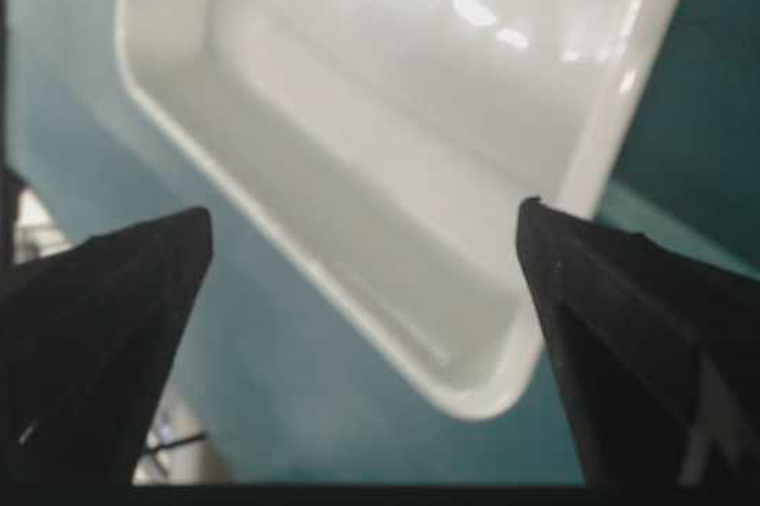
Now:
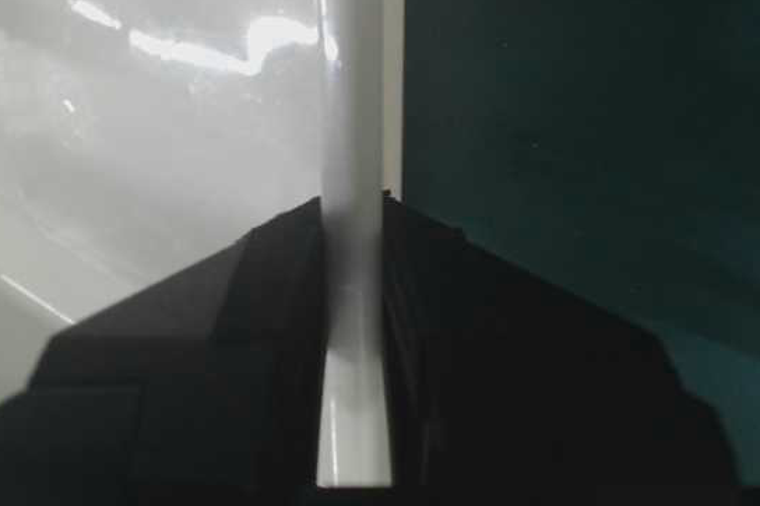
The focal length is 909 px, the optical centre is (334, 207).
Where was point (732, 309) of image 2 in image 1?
out of view
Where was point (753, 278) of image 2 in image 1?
out of view
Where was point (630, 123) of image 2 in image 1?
out of view
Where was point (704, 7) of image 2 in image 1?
out of view
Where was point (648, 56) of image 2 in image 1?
out of view
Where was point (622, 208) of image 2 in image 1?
out of view
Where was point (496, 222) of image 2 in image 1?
[715, 95]
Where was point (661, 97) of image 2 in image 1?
out of view
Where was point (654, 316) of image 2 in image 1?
out of view
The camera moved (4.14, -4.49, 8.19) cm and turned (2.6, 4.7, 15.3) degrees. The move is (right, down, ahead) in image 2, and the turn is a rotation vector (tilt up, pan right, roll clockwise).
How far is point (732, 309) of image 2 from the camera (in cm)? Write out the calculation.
Match in image 1: out of view, so can't triangulate
Depth ≈ 14.0 cm
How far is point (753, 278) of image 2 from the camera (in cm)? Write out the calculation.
Match in image 1: out of view, so can't triangulate
Depth ≈ 13.6 cm
